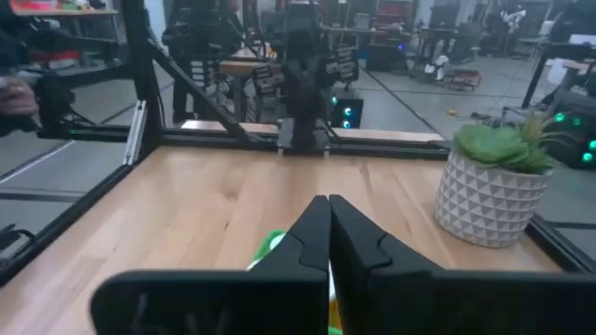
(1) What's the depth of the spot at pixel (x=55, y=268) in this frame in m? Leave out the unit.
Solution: 0.373
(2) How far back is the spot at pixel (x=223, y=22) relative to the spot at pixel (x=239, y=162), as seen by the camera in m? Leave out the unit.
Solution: 1.223
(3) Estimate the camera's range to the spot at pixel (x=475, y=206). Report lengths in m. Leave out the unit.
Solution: 0.431
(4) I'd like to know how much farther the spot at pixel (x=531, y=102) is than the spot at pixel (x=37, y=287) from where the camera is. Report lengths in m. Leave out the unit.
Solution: 3.399
